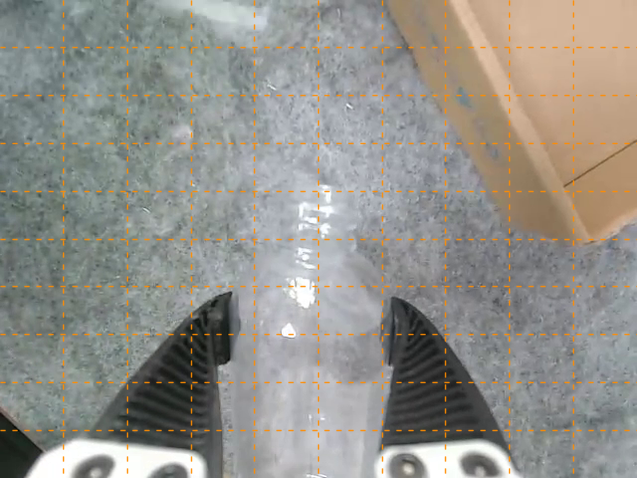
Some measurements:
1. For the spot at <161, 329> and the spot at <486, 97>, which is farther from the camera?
the spot at <161, 329>
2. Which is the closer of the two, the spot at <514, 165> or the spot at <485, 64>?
the spot at <485, 64>
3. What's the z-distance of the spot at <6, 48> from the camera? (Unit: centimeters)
18.1 centimetres
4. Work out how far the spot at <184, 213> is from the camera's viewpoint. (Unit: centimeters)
19.6 centimetres
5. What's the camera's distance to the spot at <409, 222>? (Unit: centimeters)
20.7 centimetres
